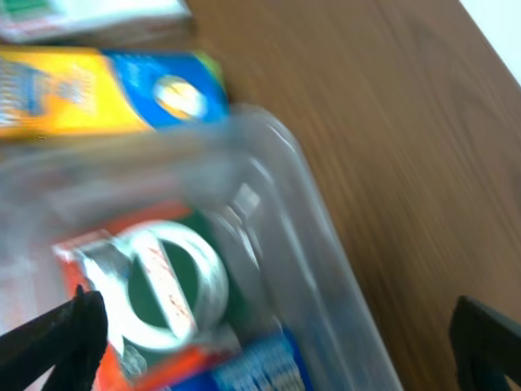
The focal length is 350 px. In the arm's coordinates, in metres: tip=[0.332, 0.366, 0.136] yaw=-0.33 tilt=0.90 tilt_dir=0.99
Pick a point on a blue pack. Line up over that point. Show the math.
Blue pack: pixel (261, 370)
Going straight down, the gripper lands at: (218, 339)
Error right in the image ≈ 0.023 m
Error up in the image ≈ -0.015 m
Image right, in the arm's axes = (cos(yaw), sin(yaw)) = (cos(-0.33), sin(-0.33)) = (0.946, -0.324)
Image up, in the arm's axes = (-sin(yaw), cos(yaw)) = (0.324, 0.946)
Move = error right × image right + error up × image up = 0.023 × (0.946, -0.324) + (-0.015) × (0.324, 0.946) = (0.017, -0.022) m
New position = tip + move = (0.332, 0.366) + (0.017, -0.022) = (0.349, 0.344) m
Distance to move = √(0.017² + (-0.022)²) = 0.028 m
Lined up to begin with (within 0.02 m)? 0.028 ≥ 0.02, so no
